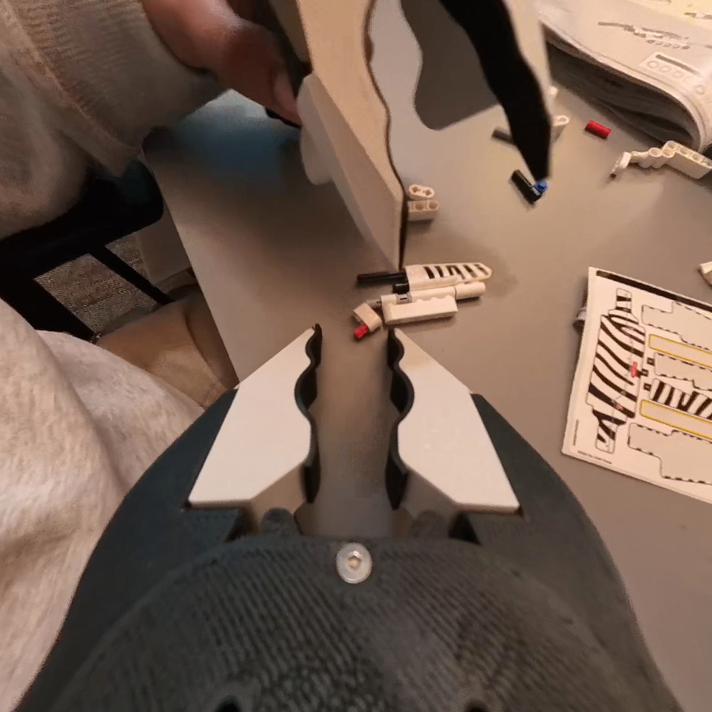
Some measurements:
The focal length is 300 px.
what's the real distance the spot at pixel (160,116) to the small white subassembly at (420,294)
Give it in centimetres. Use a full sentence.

The vector from the spot at pixel (160,116) to the small white subassembly at (420,294) has a length of 17.8 centimetres.

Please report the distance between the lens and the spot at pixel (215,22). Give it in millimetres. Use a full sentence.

In camera coordinates, the spot at pixel (215,22) has a depth of 119 millimetres.

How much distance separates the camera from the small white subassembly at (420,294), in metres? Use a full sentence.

The small white subassembly at (420,294) has a depth from the camera of 0.160 metres.

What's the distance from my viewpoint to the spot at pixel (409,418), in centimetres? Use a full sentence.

From the lens, the spot at pixel (409,418) is about 8.3 centimetres away.

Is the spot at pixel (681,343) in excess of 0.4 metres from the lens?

No.

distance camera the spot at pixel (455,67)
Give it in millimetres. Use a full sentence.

In camera coordinates, the spot at pixel (455,67) has a depth of 133 millimetres.

